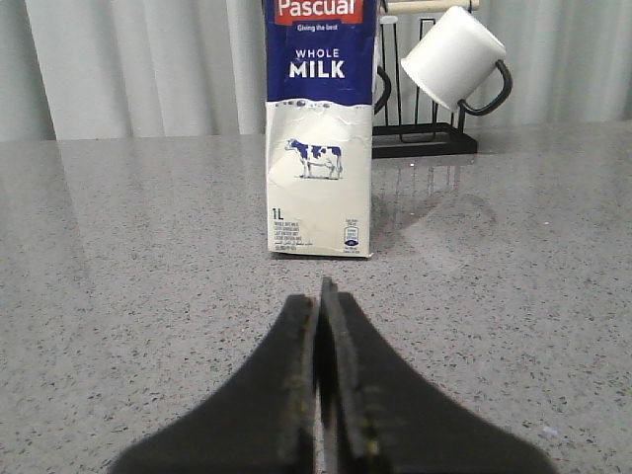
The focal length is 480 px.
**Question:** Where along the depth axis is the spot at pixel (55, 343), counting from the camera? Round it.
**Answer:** 27 centimeters

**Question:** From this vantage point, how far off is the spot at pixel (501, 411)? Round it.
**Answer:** 21 centimeters

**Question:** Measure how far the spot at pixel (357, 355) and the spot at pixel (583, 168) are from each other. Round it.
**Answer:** 54 centimeters

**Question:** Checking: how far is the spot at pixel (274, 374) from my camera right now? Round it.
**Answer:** 8 centimeters

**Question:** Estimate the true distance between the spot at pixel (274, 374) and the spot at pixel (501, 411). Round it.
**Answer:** 17 centimeters

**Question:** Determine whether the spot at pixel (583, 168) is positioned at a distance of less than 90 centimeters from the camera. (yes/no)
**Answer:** yes

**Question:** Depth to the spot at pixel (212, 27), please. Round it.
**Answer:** 75 centimeters

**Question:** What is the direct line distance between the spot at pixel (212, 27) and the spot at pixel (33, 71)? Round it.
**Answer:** 30 centimeters

